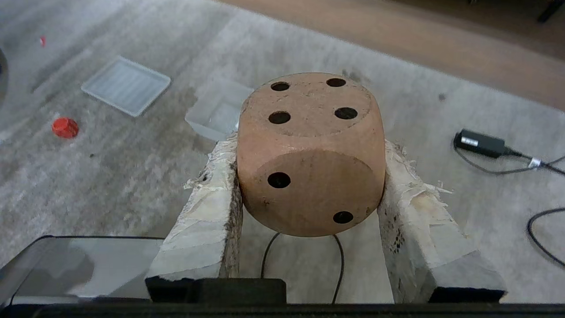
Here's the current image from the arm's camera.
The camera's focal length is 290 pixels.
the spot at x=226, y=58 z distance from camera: 1.027 m.
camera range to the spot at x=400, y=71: 0.955 m.
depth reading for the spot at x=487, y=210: 0.726 m.
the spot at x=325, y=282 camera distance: 0.654 m.
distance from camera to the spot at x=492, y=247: 0.685 m.
